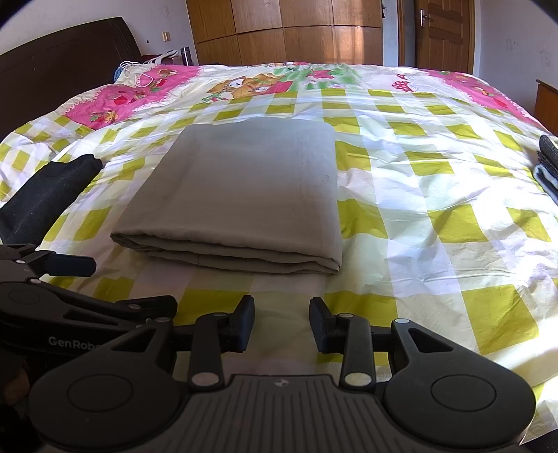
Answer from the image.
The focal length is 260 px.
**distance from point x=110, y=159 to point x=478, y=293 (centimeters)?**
59.8 cm

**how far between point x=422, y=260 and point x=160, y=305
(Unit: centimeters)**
20.0 cm

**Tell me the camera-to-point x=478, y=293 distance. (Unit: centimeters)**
15.2 cm

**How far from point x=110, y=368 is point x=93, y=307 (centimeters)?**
6.6 cm

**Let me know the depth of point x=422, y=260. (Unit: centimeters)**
19.2 cm

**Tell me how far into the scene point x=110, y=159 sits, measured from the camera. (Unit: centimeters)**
42.2 cm

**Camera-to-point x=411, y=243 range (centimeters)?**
20.8 cm

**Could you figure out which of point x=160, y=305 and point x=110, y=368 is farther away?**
Point x=160, y=305

